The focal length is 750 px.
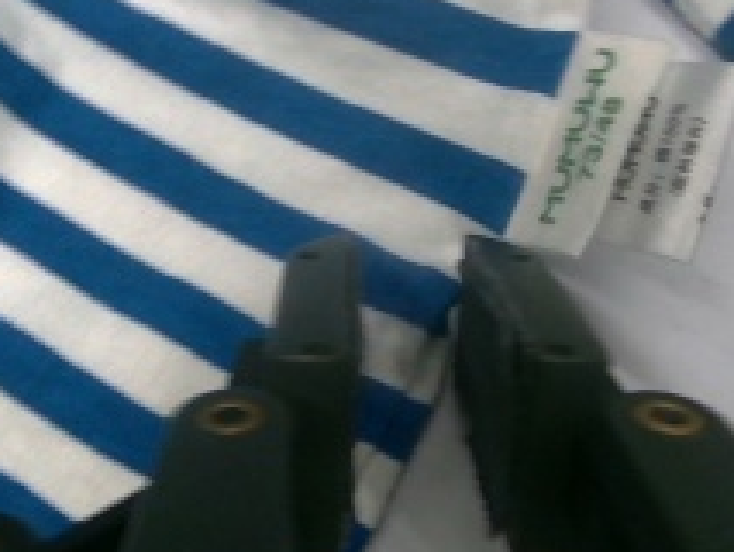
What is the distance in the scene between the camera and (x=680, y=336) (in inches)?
4.29

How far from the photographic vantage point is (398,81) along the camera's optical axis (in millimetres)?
107

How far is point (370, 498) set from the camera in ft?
0.340

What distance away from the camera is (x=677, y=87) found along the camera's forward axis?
4.53 inches

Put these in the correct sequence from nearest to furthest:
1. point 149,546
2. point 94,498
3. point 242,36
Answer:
point 149,546, point 94,498, point 242,36

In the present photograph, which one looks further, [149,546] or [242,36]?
[242,36]

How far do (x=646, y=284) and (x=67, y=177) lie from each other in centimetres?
8.6

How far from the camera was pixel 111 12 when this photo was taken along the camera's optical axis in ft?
0.385

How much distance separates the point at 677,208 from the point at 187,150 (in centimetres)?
7.2

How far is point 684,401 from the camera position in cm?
7.1

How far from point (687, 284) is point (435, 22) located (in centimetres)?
5.3

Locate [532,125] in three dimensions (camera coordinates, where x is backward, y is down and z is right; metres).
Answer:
(-0.102, -0.020, 0.022)

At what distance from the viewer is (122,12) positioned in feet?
0.384

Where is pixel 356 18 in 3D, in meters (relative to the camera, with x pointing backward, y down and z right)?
(-0.110, -0.038, -0.002)

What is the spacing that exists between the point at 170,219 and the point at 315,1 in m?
0.039

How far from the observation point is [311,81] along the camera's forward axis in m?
0.109

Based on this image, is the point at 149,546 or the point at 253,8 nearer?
the point at 149,546

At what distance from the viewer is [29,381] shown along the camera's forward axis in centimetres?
9.6

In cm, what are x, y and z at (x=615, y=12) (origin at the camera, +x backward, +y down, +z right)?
(-12.7, -4.5, 4.2)

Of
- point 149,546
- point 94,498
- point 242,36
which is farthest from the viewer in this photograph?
point 242,36

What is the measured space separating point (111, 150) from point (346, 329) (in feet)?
0.173

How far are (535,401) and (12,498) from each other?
6.6 cm
